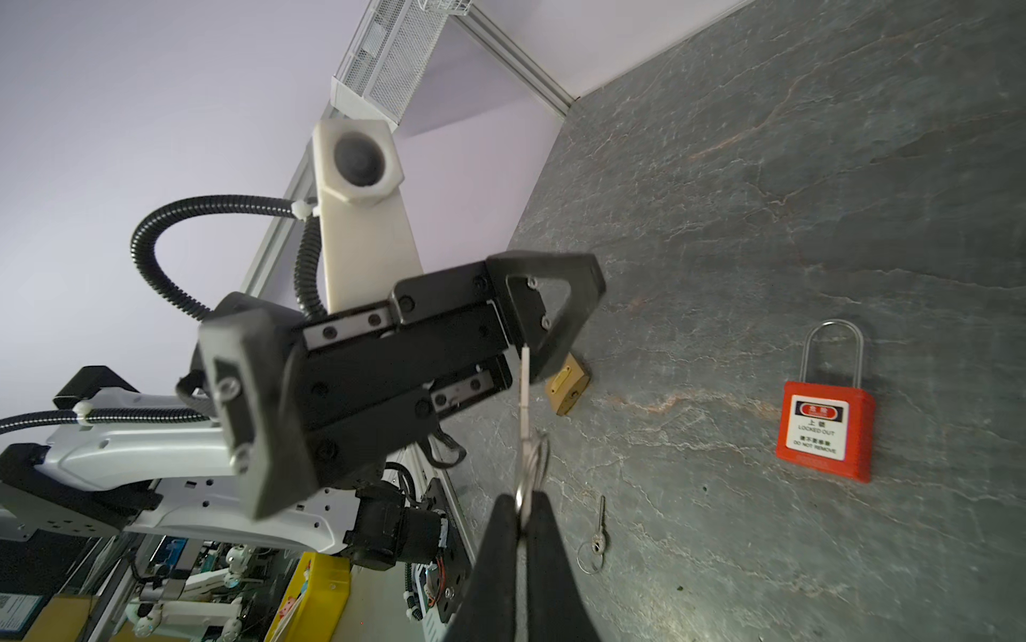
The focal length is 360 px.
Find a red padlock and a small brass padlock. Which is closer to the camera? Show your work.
Red padlock: at (824, 428), depth ≈ 20.5 cm
Small brass padlock: at (567, 389), depth ≈ 40.4 cm
Comparison: 20.5 < 40.4
Closer: red padlock
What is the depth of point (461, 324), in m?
0.185
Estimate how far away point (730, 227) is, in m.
0.328
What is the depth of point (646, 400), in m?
0.333
